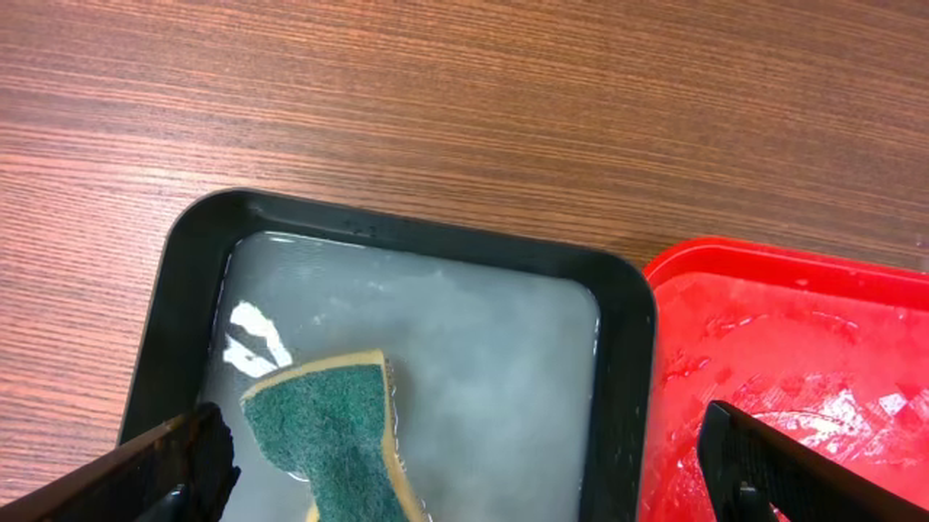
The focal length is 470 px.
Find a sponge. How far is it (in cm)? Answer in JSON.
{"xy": [317, 411], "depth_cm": 17.6}
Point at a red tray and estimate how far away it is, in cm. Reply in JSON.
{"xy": [794, 326], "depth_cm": 23.1}
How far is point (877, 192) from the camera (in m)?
0.25
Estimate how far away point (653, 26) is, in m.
0.25
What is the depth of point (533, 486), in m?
0.21
